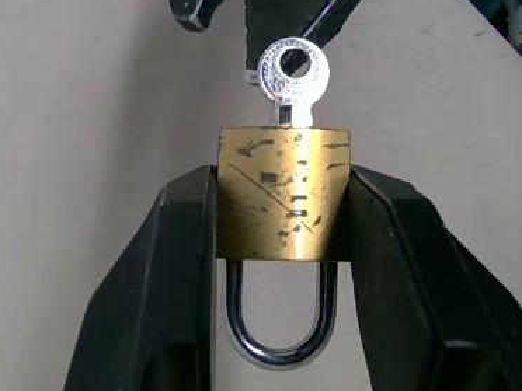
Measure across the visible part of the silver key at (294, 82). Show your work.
Real size: about 1.3 cm
Endpoints: (258, 82), (327, 82)
Size in pixels = 327 - 258 = 69 px
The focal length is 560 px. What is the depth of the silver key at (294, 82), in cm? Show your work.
Distance from the camera = focal length * real size / size in pixels = 560 * 1.3 / 69 = 10.6 cm
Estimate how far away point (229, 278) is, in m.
0.101
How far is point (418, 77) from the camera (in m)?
0.236
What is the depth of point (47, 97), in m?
0.225
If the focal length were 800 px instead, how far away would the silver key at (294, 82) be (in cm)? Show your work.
Distance from the camera = focal length * real size / size in pixels = 800 * 1.3 / 69 = 15.1 cm
